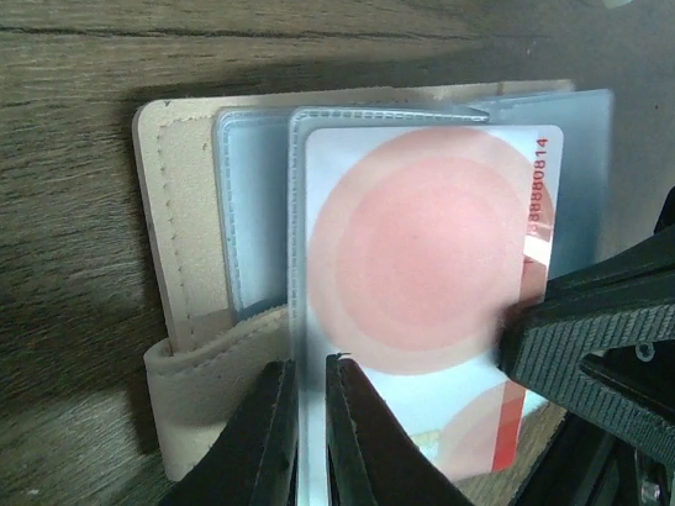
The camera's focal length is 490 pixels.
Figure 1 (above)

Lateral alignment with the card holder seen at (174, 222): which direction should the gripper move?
left

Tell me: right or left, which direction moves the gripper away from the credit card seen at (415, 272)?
left

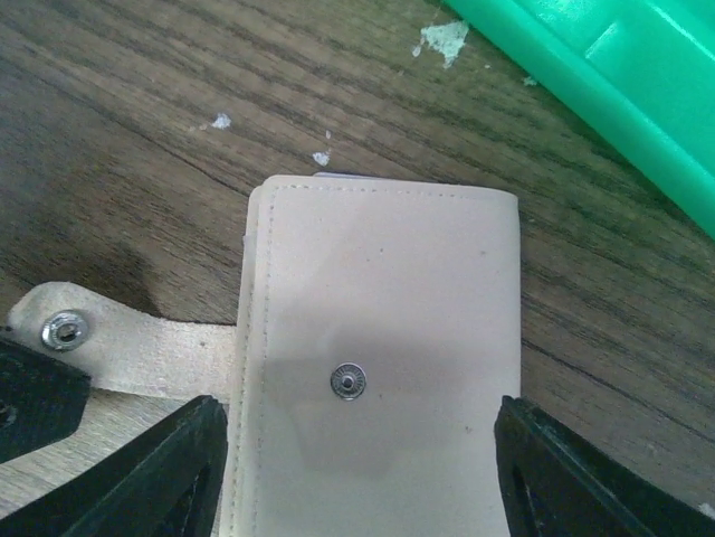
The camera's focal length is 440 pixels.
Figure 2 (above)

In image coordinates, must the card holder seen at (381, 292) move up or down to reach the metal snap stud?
down

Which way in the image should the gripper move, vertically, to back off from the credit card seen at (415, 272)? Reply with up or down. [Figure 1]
down

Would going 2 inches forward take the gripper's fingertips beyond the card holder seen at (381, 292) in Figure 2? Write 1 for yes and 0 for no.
1

